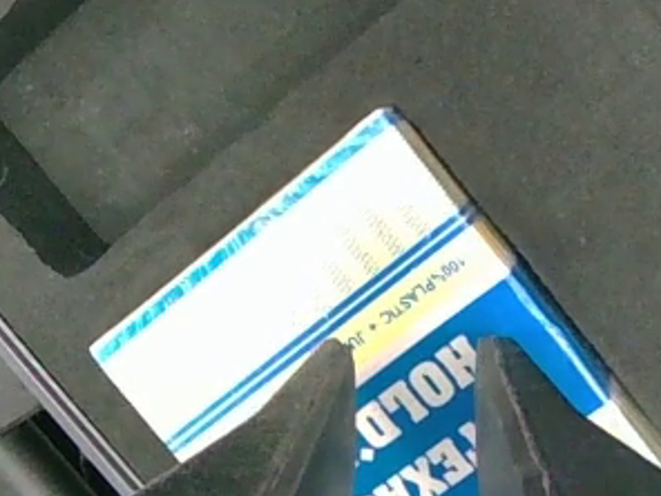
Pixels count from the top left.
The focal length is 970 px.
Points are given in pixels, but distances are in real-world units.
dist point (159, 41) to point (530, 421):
11.2 cm.
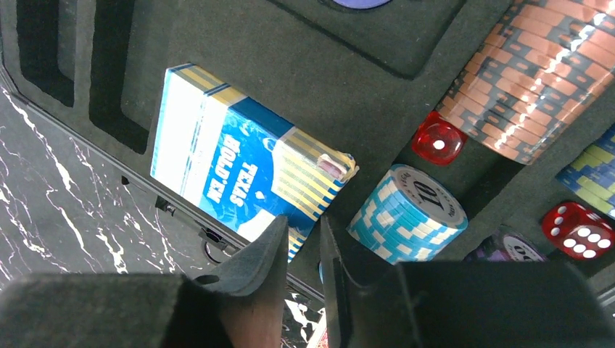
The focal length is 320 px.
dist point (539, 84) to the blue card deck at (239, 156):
11.2 cm.
